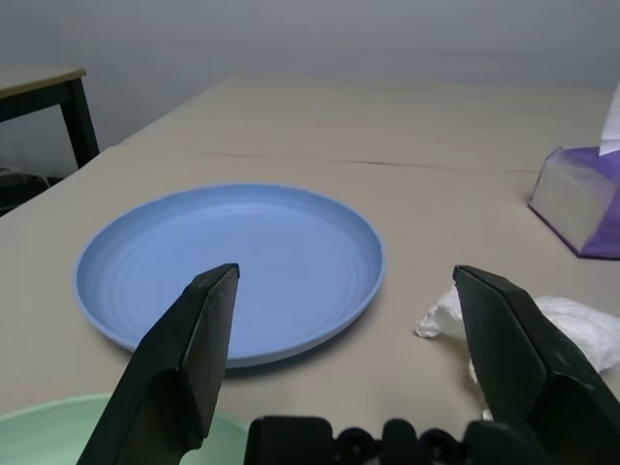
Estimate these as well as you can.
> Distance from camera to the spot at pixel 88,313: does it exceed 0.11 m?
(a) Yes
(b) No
a
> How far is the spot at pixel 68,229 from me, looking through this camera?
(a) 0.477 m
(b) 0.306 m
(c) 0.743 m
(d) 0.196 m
b
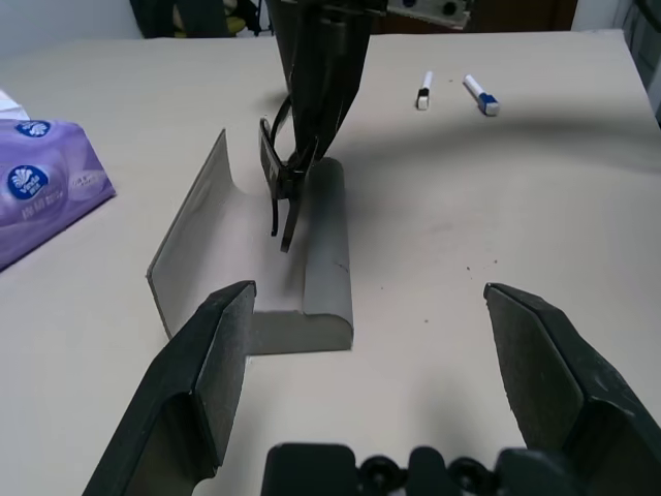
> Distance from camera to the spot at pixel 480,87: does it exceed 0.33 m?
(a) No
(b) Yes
b
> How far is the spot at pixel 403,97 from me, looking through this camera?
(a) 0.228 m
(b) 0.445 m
b
